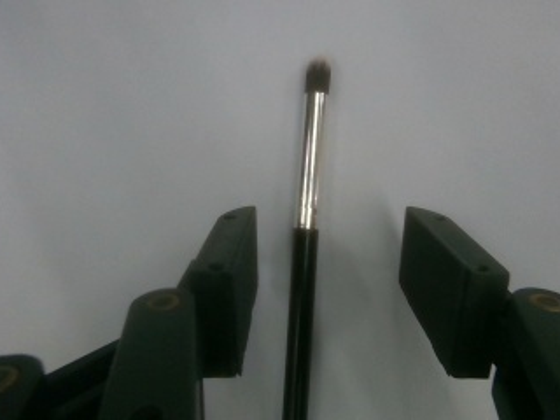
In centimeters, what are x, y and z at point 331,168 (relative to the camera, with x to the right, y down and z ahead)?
(1.6, -1.3, 11.6)

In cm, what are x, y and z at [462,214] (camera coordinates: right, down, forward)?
(5.5, 0.1, 11.2)

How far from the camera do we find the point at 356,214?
11.5 centimetres

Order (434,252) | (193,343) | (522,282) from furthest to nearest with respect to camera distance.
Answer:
(522,282) > (434,252) > (193,343)

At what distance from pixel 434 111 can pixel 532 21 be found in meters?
0.041

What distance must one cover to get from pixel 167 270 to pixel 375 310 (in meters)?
0.065

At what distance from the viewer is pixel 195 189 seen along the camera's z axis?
0.118 metres

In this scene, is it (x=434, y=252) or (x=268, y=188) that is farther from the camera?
(x=268, y=188)

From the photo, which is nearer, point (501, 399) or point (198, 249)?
point (501, 399)

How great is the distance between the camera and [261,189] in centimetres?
11.7

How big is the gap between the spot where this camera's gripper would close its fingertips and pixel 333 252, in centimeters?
0.6

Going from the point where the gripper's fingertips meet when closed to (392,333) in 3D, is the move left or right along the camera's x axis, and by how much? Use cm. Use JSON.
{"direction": "right", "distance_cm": 2.1}

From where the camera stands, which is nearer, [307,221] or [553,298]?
[553,298]

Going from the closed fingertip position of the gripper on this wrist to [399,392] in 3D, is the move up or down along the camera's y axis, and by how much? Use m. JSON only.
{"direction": "down", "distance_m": 0.046}

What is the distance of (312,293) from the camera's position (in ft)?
0.367

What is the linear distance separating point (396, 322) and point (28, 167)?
124 millimetres

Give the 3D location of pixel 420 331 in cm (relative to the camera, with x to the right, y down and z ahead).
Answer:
(4.2, 3.7, 11.2)

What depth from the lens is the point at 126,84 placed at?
121 millimetres

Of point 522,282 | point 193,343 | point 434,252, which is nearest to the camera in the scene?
point 193,343

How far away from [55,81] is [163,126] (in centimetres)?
3.8

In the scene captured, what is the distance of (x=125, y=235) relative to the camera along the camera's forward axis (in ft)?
0.392

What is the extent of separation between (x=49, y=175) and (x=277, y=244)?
7.5 centimetres

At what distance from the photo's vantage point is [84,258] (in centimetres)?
12.0

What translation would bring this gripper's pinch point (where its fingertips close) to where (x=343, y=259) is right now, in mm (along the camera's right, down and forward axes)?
(6, 6, 3)

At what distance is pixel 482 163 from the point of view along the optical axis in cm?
11.2

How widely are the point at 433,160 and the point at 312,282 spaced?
0.052m

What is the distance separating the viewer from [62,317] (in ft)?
0.393
